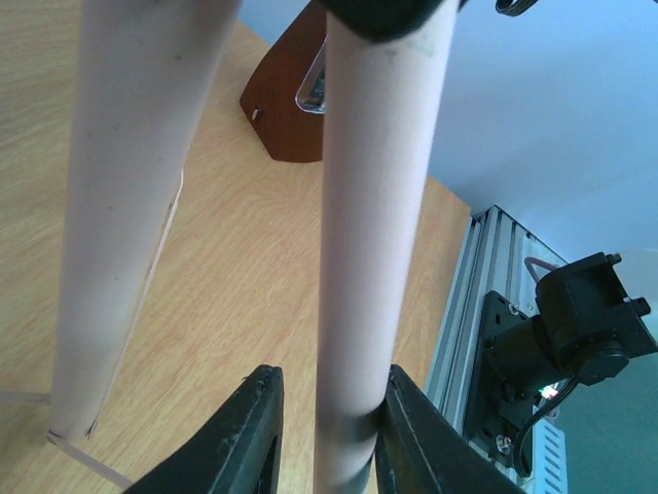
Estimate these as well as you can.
Looking through the camera, the reddish-brown metronome at <293, 114> is about 416 mm away.
When the point at <616, 28> and the leg at <375, 227> are compared by distance to the camera, the closer is the leg at <375, 227>.
From where the picture was taken, the point at <382, 394> is about 75 mm away.
The point at <370, 367> lies at a distance from the leg at <375, 227> of about 28 mm.
Comparing the point at <448, 288> and the point at <631, 346>, the smaller distance from the camera belongs to the point at <631, 346>.
The point at <114, 431> lies at roughly 228 mm from the camera.
Straight-line distance, the reddish-brown metronome at <293, 114> to the point at <631, 346>: 361 mm.
The range from the camera to the point at <370, 367> is 70 mm.
